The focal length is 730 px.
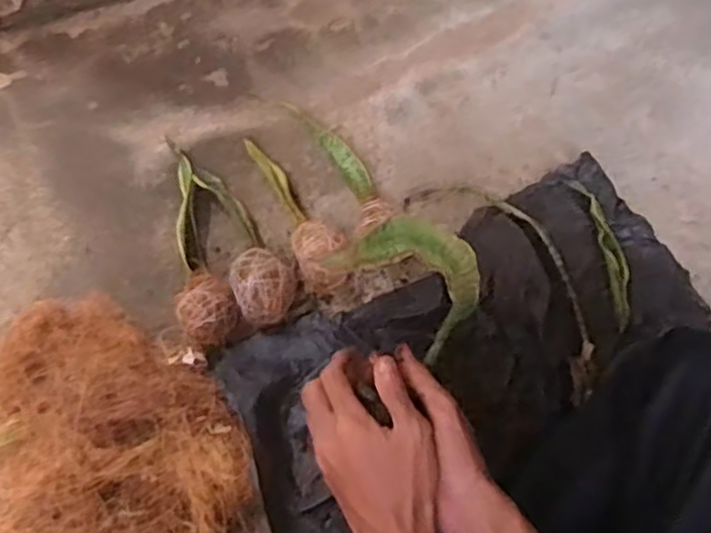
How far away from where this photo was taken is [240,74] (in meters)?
1.095

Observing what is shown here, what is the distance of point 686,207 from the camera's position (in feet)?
3.013

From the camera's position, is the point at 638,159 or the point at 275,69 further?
the point at 275,69

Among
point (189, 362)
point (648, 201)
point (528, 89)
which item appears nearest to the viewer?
point (189, 362)

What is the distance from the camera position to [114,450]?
0.754m

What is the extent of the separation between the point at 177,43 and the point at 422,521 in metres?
0.867

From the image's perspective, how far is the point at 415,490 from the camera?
0.476m

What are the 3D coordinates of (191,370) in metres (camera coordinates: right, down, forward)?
(-0.177, 0.113, 0.796)

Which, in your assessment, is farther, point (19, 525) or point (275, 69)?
point (275, 69)

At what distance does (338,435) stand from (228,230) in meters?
0.487

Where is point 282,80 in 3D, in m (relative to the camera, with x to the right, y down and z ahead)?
(-0.106, -0.270, 1.059)

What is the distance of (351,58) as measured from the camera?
1087 mm

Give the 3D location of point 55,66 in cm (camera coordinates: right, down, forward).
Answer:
(-45.0, -30.0, 110.6)

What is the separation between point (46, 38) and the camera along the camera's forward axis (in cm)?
114.6

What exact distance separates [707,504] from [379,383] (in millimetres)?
333

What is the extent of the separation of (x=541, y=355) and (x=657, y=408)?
16.4cm

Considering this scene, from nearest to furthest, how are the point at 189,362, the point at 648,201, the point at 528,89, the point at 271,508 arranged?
1. the point at 271,508
2. the point at 189,362
3. the point at 648,201
4. the point at 528,89

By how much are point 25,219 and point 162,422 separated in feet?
1.307

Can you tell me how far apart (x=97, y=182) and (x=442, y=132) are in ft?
1.567

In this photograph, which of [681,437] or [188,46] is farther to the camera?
[188,46]

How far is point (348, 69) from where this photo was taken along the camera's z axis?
1.076 meters

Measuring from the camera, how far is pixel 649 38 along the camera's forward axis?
3.537 ft

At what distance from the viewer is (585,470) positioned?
653 millimetres
